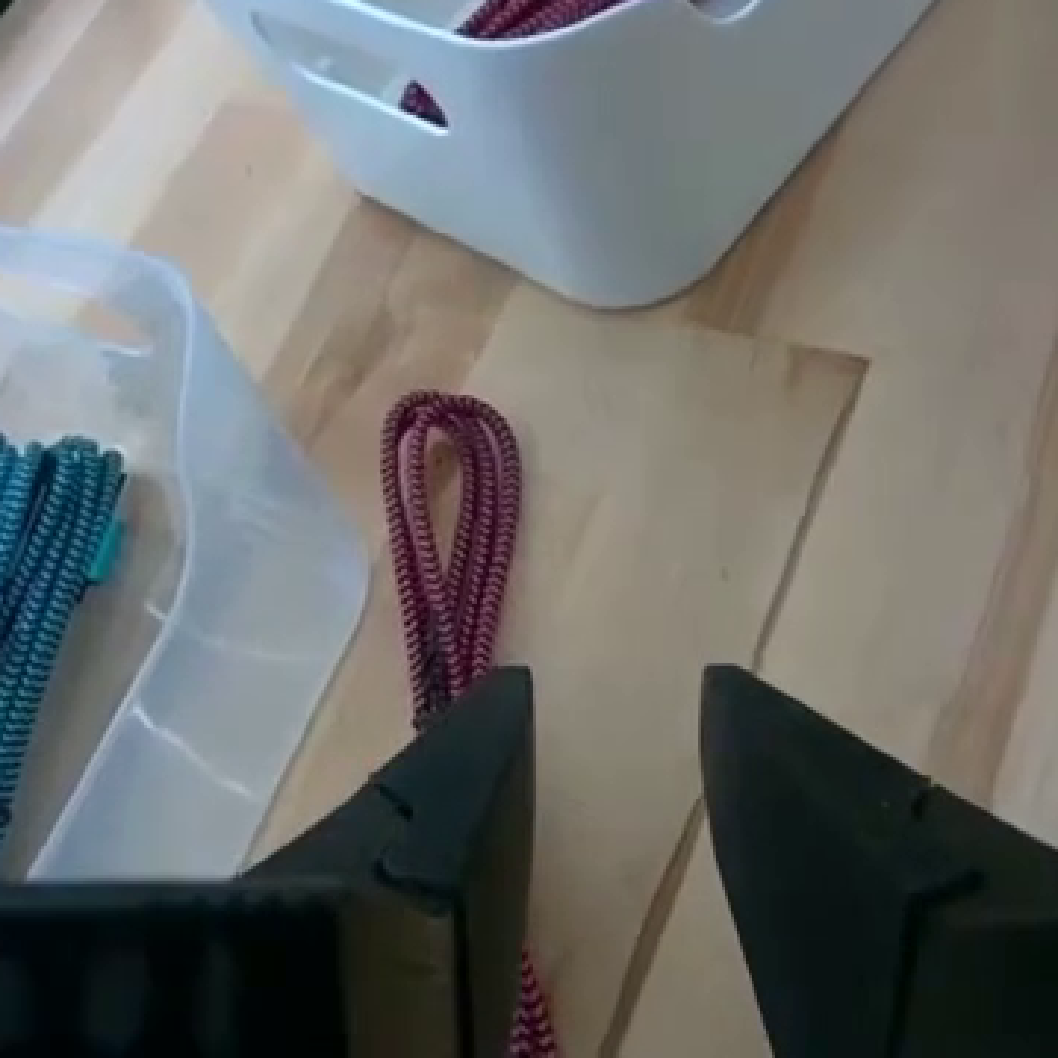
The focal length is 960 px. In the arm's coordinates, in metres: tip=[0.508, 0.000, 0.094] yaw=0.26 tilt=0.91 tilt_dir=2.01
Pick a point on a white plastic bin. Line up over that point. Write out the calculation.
White plastic bin: pixel (617, 148)
Going straight down, the gripper lands at: (684, 850)
Error right in the picture: about 0.003 m
Error up in the picture: about 0.114 m
Picture right, in the arm's axes = (cos(yaw), sin(yaw)) = (cos(0.26), sin(0.26)) = (0.966, 0.257)
Picture up, in the arm's axes = (-sin(yaw), cos(yaw)) = (-0.257, 0.966)
Move = error right * picture right + error up * picture up = 0.003 * (0.966, 0.257) + 0.114 * (-0.257, 0.966) = (-0.026, 0.111) m
New position = tip + move = (0.508, 0.000) + (-0.026, 0.111) = (0.482, 0.111) m
Distance to move = sqrt((-0.026)^2 + 0.111^2) = 0.114 m
Lined up to begin with (within 0.02 m)? 0.114 >= 0.02, so no
